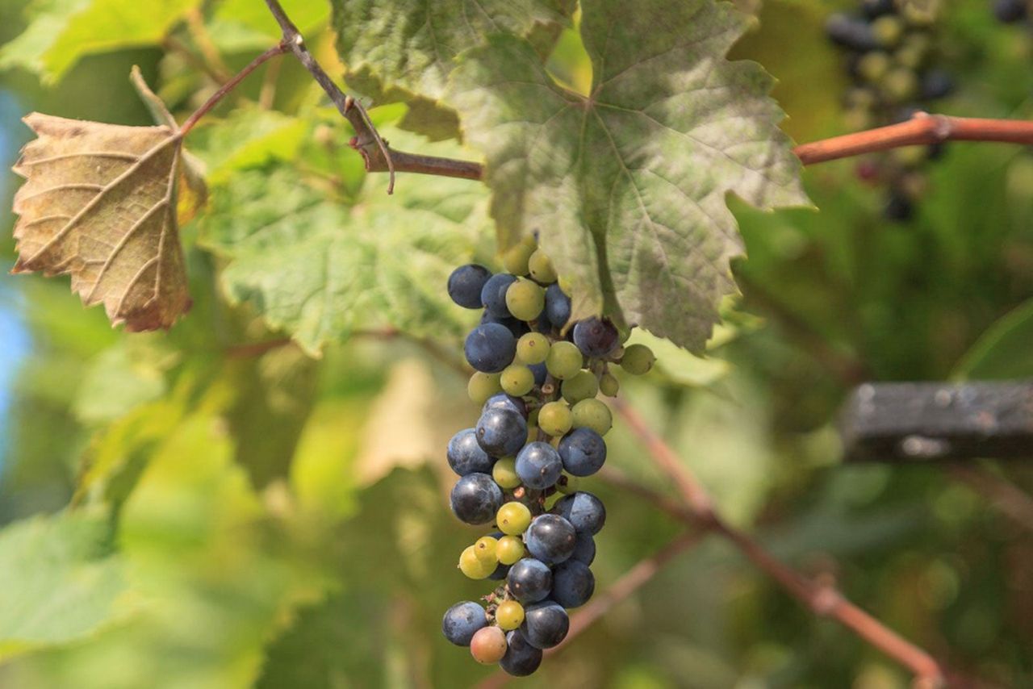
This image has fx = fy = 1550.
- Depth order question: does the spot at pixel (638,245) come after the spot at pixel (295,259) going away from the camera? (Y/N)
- N
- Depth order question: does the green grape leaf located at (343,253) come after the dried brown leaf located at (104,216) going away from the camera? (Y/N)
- Y
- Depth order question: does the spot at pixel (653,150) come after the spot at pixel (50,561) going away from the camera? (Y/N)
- N
